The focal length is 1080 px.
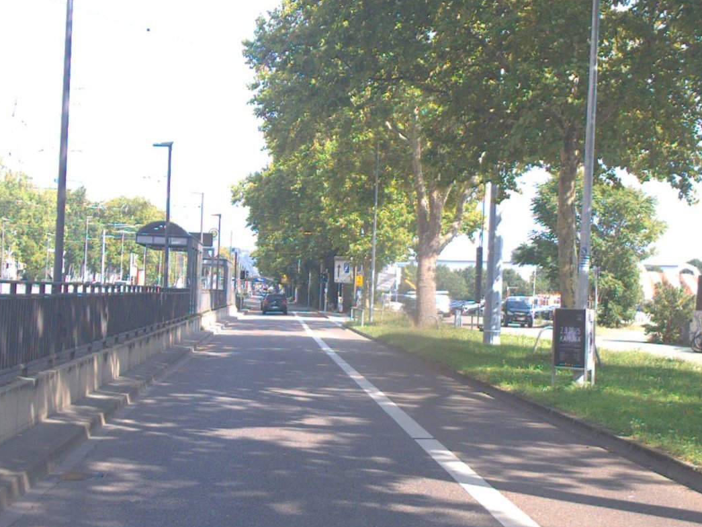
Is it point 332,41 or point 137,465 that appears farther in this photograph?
point 332,41

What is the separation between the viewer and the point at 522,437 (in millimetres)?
11899

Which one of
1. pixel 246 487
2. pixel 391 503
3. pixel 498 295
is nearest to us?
pixel 391 503

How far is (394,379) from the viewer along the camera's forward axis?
19315mm

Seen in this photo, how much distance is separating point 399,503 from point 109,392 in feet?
24.2

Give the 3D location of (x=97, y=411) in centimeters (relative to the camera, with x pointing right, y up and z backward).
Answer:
(-292, -163, -1236)

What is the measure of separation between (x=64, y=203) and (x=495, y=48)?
1267cm

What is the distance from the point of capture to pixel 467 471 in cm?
958

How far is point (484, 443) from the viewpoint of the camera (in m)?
11.4

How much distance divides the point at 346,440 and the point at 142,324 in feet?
36.4

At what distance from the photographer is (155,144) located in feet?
94.3

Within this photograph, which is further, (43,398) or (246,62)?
(246,62)

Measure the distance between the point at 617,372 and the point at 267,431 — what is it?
9.50 meters

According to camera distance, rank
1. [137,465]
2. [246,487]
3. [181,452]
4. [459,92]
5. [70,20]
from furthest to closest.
[459,92] → [70,20] → [181,452] → [137,465] → [246,487]

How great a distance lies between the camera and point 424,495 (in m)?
8.37

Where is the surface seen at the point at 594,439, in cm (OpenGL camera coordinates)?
(262, -182, -1183)

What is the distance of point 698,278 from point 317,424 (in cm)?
3034

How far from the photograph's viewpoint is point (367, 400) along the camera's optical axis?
15536 mm

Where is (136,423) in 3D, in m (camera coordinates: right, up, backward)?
(-2.49, -1.76, -12.42)

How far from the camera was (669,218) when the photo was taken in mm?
66629

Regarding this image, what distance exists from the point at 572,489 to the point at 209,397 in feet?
25.8

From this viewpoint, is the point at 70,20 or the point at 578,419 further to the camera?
the point at 70,20

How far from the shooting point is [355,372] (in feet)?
68.4
